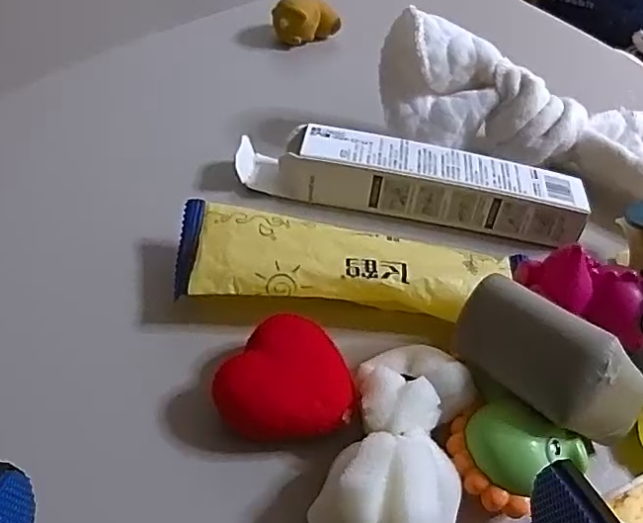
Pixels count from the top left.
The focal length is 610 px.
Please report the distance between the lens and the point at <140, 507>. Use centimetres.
Approximately 18.4 cm
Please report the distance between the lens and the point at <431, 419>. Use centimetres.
Approximately 19.4 cm
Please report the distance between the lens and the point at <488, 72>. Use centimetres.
Approximately 29.4 cm
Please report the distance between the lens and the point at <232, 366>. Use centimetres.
Approximately 20.0 cm
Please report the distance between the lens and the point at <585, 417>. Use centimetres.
Approximately 18.0 cm
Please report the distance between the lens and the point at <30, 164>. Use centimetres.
Approximately 29.4 cm
